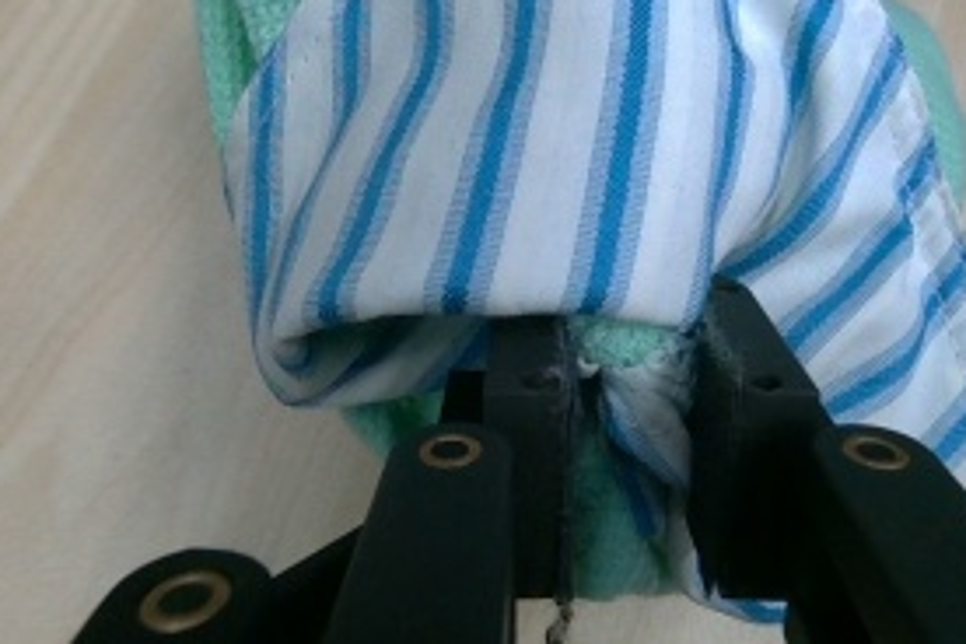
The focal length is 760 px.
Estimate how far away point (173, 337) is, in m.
0.159
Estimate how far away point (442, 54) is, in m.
0.093
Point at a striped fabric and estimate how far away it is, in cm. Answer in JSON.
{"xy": [582, 110], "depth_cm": 8.9}
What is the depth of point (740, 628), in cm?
15.6
